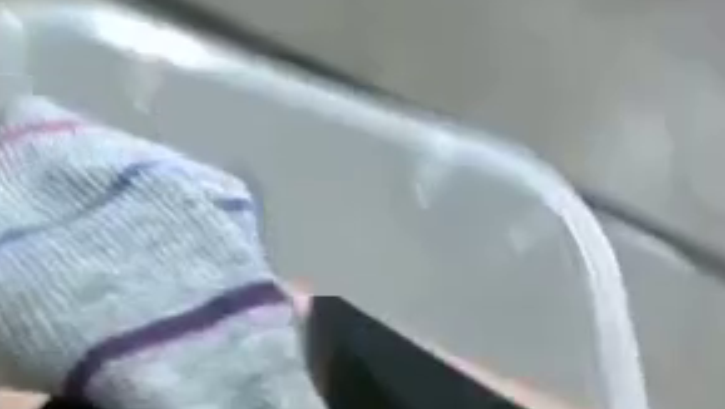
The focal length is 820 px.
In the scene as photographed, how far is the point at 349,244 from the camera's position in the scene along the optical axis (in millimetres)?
245

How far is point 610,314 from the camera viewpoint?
0.236 metres

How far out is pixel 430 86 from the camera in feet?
5.659

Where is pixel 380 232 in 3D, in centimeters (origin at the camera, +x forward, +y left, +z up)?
(24.6, -0.4, -0.8)

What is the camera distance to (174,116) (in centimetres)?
22.0

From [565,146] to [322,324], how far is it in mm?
1728

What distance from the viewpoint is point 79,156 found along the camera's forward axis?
8.7 cm

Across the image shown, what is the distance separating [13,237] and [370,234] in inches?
6.73

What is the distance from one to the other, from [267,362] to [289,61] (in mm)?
1553

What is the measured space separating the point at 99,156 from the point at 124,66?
0.135m

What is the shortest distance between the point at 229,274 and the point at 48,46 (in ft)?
0.471

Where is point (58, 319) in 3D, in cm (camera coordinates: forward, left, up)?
(7.5, 2.9, -1.1)

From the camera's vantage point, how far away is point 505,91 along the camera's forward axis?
1806 mm

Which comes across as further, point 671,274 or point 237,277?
point 671,274

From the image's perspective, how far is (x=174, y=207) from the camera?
8.6 cm

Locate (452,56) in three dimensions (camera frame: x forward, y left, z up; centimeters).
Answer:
(180.6, -17.9, 31.2)

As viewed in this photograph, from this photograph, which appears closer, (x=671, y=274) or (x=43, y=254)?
(x=43, y=254)

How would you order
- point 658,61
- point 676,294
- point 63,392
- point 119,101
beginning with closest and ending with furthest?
point 63,392, point 119,101, point 676,294, point 658,61

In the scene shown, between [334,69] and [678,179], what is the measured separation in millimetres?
754

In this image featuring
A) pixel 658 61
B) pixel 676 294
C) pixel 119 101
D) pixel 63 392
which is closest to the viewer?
pixel 63 392

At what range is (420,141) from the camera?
0.790 ft

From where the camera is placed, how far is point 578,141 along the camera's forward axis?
179.6 cm

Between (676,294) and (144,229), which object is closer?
(144,229)
